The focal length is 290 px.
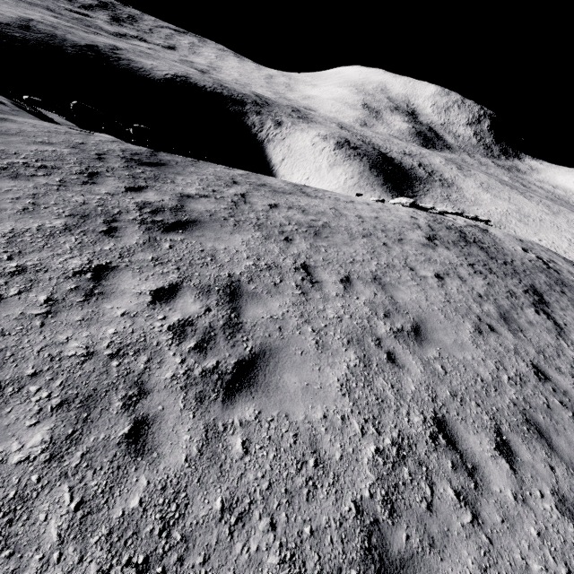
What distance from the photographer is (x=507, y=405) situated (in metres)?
5.19

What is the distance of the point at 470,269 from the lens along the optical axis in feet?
35.9

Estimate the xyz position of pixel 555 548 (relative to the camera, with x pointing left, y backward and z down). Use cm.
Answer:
(-318, -339, 309)

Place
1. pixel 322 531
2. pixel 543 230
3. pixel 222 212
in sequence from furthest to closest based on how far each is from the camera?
pixel 543 230, pixel 222 212, pixel 322 531

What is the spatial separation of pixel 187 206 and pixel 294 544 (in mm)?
7099

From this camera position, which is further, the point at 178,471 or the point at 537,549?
the point at 537,549

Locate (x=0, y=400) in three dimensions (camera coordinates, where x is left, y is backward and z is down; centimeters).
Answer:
(279, -279, 110)

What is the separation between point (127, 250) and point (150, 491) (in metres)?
4.02

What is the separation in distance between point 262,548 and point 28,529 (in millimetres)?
1853

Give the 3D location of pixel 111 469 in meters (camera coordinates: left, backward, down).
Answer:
(1.62, -2.65, 1.68)

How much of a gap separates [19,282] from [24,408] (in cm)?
202

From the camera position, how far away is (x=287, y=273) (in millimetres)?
6395

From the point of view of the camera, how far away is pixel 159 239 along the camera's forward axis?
19.3ft

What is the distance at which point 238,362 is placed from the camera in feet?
13.3

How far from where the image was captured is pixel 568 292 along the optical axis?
41.8 feet

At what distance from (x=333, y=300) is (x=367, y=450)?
3.06m

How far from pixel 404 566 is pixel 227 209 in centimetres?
780

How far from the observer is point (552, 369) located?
6.79 meters

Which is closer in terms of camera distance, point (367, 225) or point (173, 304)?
point (173, 304)

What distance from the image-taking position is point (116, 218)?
5973 millimetres

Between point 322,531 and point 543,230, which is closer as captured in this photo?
point 322,531

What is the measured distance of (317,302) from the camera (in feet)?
19.3

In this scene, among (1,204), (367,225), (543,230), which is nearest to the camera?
(1,204)
